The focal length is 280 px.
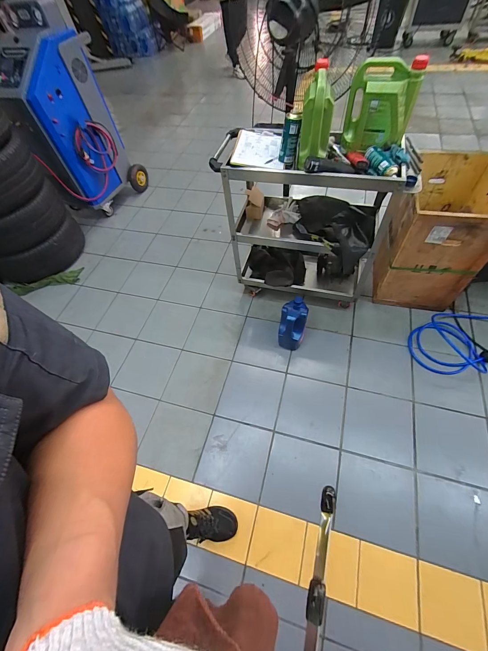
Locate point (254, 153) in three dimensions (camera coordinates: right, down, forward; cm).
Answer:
(4.3, -74.5, 120.8)

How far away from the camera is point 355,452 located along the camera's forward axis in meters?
1.30

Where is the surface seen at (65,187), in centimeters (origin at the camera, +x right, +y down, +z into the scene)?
(-143.4, -110.8, 223.9)

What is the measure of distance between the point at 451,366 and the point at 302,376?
79.5 centimetres

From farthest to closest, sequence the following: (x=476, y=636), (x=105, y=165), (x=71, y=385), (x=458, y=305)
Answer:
(x=105, y=165)
(x=458, y=305)
(x=476, y=636)
(x=71, y=385)

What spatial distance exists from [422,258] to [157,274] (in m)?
1.64

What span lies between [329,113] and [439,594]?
184.9 cm

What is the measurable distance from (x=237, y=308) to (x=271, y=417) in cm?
69.8

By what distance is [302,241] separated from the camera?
53.53 inches

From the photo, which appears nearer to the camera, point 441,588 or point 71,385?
point 71,385

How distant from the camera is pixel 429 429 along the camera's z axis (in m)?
1.34

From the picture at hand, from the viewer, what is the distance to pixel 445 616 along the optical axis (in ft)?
3.45

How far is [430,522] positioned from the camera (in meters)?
1.15

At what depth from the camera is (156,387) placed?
1.54 m

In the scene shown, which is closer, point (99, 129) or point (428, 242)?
point (428, 242)

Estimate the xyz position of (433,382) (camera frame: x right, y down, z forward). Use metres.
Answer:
(0.992, 0.298, 1.462)

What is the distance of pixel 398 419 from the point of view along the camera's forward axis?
1363 millimetres

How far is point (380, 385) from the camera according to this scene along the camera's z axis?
1449 millimetres

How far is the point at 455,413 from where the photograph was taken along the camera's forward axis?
1379 mm

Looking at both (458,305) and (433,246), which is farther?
(458,305)

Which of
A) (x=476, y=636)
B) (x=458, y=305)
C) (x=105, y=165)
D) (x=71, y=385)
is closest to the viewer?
(x=71, y=385)

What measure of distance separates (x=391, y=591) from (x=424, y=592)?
144 millimetres

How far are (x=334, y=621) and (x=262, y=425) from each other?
2.426 ft
